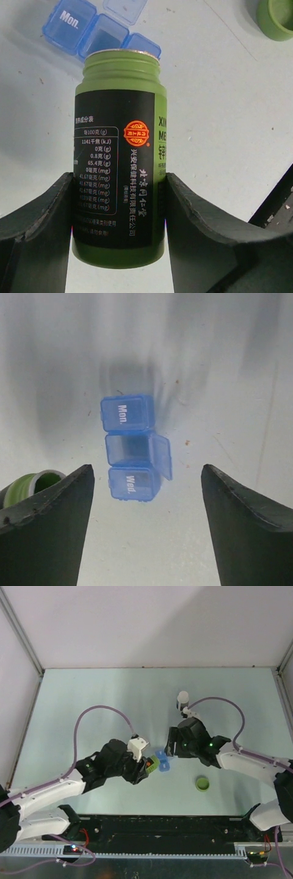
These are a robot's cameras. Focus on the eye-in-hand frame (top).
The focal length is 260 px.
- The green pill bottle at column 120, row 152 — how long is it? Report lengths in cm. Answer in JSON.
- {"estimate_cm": 10.1}
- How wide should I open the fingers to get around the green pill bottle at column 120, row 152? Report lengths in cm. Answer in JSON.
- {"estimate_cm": 4.6}
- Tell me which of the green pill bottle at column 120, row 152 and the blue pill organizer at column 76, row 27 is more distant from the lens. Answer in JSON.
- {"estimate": "blue pill organizer"}
